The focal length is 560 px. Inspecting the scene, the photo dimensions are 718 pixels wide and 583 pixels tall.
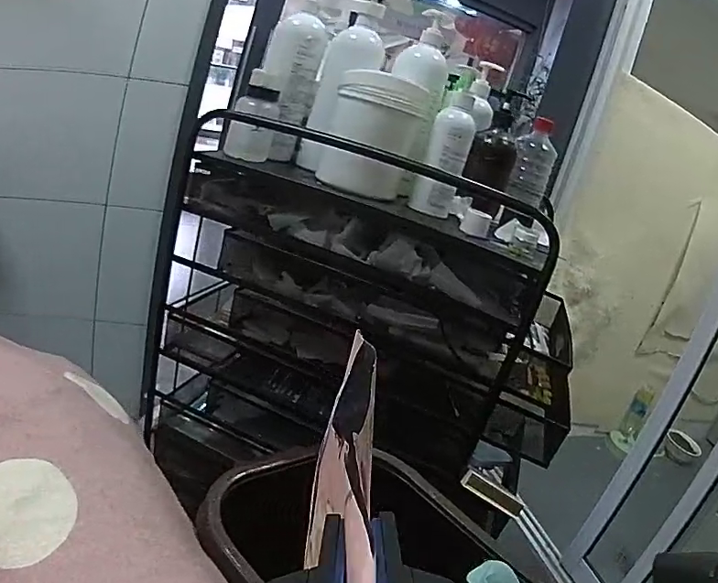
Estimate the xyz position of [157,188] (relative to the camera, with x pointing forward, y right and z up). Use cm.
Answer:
(121.7, -45.4, 24.8)

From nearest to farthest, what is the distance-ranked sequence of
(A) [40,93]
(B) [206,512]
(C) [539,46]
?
(B) [206,512]
(A) [40,93]
(C) [539,46]

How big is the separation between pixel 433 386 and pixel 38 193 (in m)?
0.99

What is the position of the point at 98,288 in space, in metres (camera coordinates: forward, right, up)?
(1.258, -0.625, 0.025)

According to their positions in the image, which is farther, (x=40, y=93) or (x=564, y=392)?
(x=40, y=93)

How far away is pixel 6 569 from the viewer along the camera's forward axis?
21.2cm

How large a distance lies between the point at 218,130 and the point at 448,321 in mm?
395

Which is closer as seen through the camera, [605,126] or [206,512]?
[206,512]

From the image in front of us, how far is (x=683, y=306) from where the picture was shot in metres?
1.85

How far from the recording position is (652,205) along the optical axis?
5.351 feet

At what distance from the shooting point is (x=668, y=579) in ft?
0.57

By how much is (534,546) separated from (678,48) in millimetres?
1541

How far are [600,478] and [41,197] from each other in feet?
6.18

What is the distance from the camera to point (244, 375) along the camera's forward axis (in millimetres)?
789

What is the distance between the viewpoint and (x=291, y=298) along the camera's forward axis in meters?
0.71

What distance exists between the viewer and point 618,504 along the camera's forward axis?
45.46 inches

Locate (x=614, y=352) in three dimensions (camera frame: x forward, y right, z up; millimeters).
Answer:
(1856, 909, -193)

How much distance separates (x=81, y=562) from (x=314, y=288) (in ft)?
1.69

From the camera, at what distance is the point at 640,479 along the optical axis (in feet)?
3.68

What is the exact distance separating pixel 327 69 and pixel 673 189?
138.7 centimetres

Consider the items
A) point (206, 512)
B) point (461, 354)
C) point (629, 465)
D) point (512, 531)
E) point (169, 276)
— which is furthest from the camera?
point (512, 531)

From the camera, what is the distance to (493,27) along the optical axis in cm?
451.6
